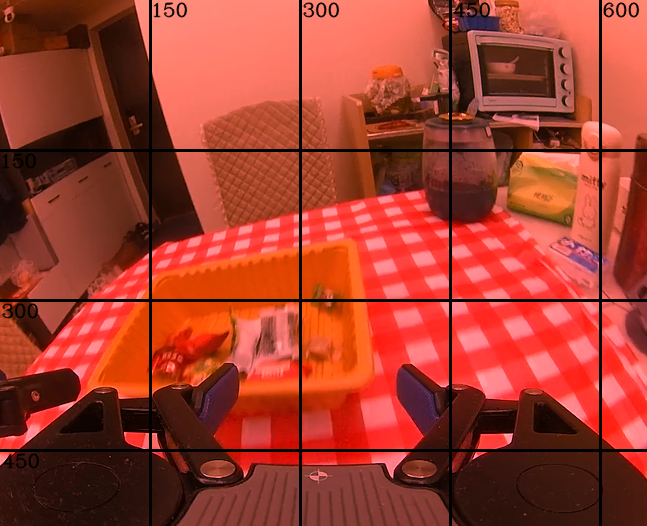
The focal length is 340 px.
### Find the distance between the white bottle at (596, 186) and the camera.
Approximately 34.6 cm

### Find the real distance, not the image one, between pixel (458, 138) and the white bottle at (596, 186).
Approximately 21.8 cm

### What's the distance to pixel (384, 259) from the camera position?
Approximately 47.5 cm

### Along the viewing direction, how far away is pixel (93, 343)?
Approximately 43.6 cm

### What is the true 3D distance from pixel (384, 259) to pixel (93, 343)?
Approximately 46.0 cm

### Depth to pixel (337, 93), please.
Approximately 125.7 cm

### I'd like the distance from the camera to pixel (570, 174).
Approximately 44.5 cm

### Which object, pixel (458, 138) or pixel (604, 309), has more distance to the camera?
Pixel (458, 138)

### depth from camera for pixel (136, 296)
Approximately 52.2 cm

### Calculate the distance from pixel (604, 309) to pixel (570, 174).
Approximately 25.6 cm

